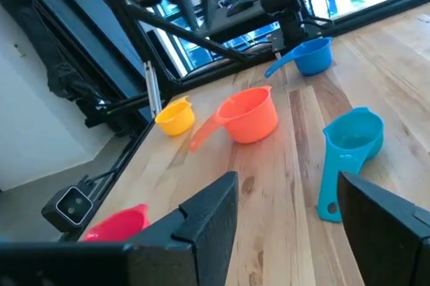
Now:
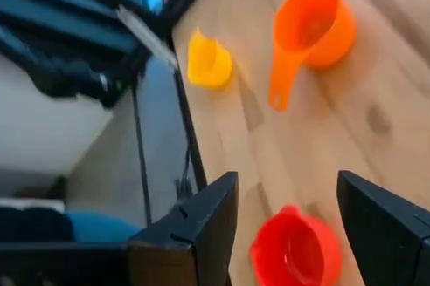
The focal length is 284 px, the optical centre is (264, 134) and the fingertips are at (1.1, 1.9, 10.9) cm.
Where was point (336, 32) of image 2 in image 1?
[254, 116]
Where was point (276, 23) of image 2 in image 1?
[226, 102]
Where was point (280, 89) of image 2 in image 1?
[200, 135]
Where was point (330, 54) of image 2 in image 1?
[248, 135]
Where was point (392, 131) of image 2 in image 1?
[252, 194]
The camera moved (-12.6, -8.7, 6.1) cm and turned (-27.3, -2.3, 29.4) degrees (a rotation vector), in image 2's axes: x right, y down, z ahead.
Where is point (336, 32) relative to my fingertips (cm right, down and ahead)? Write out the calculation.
Same point in image 1: (254, 116)
Lens distortion: small
Corrected for the turn = (254, 116) rotated by (27.3, 2.3, -29.4) degrees = (218, -23)
Disparity in x = 218 - 336 = -118 px
Pixels from centre = 218 - 264 = -46 px
Depth = (focal length * move right - pixels from centre * move ahead) / disparity = (284 * (-12.6) - (-46) * 6.1) / (-118) = (-3578.4 - (-280.6)) / (-118) = -3297.8 / (-118) = 27.9 cm
Right of the camera = (x - centre x) * depth / focal length = (336 - 264) * 27.9 / 284 = 7.1 cm
Down from the camera = (y - centre y) * depth / focal length = (32 - 134) * 27.9 / 284 = -10.0 cm
Offset = (right, down, depth) - fingertips = (7.1, -10.0, 27.9) - (1.1, 1.9, 10.9) = (6.0, -11.9, 17.0) cm
If I closed now, would that point be between the fingertips? no
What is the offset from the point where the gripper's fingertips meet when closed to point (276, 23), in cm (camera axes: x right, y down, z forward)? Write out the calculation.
Same point in image 1: (226, 102)
Lens distortion: small
Corrected for the turn = (226, 102) rotated by (27.3, 2.3, -29.4) degrees = (181, -22)
Disparity in x = 181 - 276 = -95 px
Pixels from centre = 181 - 264 = -83 px
Depth = (focal length * move right - pixels from centre * move ahead) / disparity = (284 * (-12.6) - (-83) * 6.1) / (-95) = (-3578.4 - (-506.3)) / (-95) = -3072.1 / (-95) = 32.3 cm
Right of the camera = (x - centre x) * depth / focal length = (276 - 264) * 32.3 / 284 = 1.4 cm
Down from the camera = (y - centre y) * depth / focal length = (23 - 134) * 32.3 / 284 = -12.6 cm
Offset = (right, down, depth) - fingertips = (1.4, -12.6, 32.3) - (1.1, 1.9, 10.9) = (0.3, -14.5, 21.4) cm
If I closed now, would that point be between the fingertips? no
